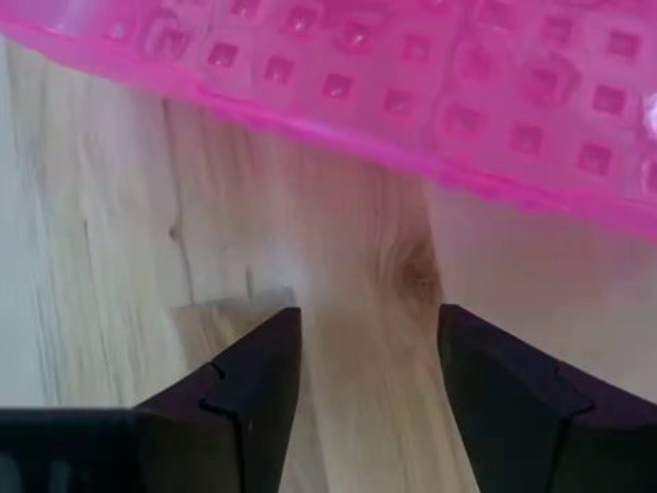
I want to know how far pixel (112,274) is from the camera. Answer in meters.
0.146m.
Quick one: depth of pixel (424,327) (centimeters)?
13.2cm.
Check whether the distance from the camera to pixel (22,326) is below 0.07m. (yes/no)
No.
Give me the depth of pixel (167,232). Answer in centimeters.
14.5cm.
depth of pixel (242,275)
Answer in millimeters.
140mm.
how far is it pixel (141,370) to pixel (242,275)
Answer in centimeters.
4.5cm.
